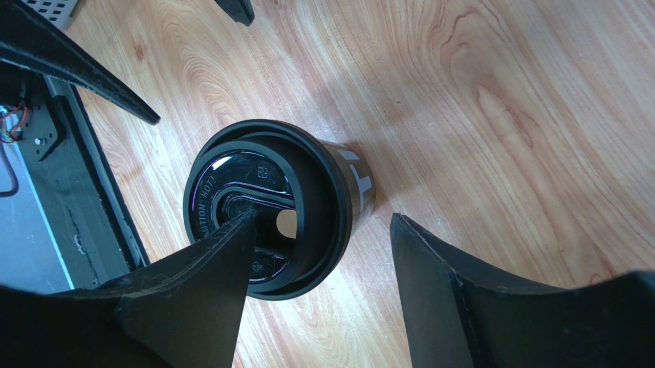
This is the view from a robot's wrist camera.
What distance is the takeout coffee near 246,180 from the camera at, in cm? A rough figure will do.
about 15 centimeters
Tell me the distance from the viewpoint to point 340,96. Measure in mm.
about 240 millimeters
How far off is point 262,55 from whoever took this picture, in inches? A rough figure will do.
about 10 inches
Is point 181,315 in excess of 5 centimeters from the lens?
yes
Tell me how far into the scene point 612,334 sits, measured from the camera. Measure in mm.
about 38 millimeters
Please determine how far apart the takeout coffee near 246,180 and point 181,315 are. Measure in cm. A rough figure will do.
about 8 centimeters
